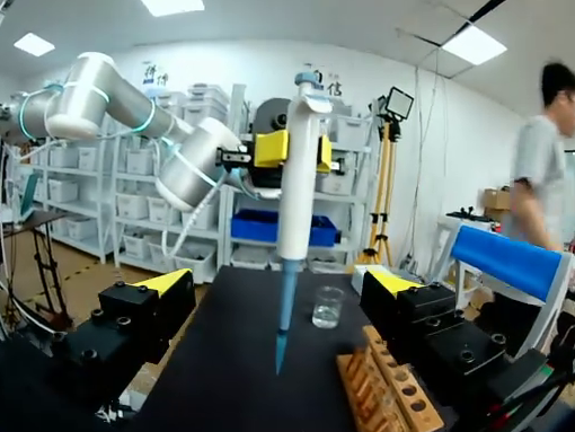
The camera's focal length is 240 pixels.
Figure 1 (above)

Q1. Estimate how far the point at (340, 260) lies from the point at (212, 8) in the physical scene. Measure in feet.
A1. 9.5 feet

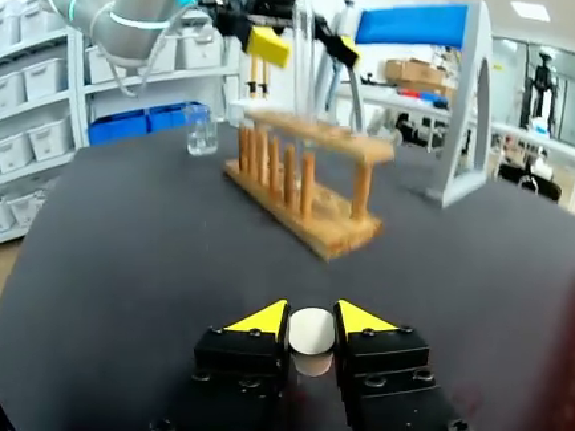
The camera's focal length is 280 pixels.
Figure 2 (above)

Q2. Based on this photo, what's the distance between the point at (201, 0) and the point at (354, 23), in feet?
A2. 0.9 feet

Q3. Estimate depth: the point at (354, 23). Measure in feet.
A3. 1.2 feet

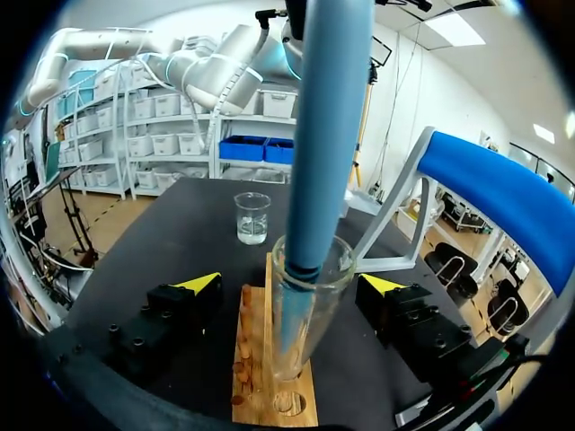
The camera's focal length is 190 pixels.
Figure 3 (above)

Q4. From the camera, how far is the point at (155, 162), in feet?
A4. 6.2 feet

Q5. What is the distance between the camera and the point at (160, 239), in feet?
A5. 1.0 feet

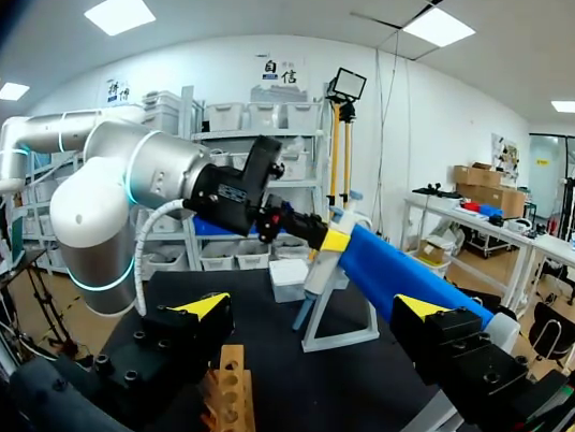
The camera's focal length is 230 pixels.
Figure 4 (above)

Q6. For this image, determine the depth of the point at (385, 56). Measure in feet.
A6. 7.0 feet

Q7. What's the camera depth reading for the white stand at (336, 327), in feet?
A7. 1.5 feet

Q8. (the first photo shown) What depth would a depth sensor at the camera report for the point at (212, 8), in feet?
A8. 5.0 feet

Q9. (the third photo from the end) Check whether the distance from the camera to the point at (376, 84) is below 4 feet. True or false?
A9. False

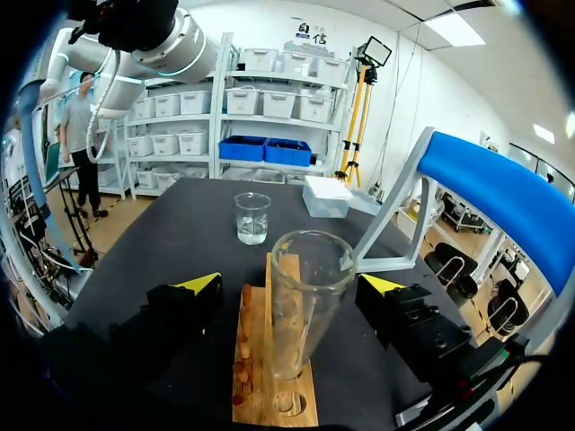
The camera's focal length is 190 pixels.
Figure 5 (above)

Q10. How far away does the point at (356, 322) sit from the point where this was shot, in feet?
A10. 0.7 feet

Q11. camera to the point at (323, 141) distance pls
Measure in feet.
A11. 7.1 feet

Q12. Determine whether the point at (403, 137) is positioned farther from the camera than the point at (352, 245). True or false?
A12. True

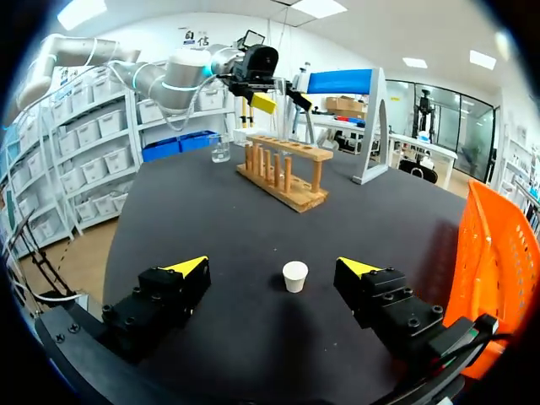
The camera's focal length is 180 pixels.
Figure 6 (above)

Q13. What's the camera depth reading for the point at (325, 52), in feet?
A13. 8.8 feet

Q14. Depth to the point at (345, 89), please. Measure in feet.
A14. 1.2 feet

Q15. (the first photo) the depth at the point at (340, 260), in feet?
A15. 8.0 feet

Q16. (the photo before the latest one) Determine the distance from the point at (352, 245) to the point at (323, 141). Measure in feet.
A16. 6.6 feet

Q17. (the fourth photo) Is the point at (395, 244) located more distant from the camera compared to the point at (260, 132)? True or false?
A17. True

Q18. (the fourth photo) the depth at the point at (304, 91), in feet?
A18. 7.1 feet

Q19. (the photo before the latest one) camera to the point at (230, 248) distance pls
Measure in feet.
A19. 1.1 feet

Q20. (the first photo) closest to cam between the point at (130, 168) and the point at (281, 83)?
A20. The point at (130, 168)

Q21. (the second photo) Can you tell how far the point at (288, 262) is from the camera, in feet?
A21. 0.7 feet

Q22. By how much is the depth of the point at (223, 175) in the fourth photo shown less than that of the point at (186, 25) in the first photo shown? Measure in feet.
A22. 5.1 feet

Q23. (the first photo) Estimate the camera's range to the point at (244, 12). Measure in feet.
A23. 5.4 feet

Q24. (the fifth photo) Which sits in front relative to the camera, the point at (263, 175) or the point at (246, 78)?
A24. The point at (246, 78)

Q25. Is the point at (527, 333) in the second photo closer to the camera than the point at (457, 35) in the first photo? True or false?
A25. True

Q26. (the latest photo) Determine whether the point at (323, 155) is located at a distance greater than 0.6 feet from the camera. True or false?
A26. True

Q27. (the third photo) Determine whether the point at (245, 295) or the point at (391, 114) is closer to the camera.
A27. The point at (245, 295)

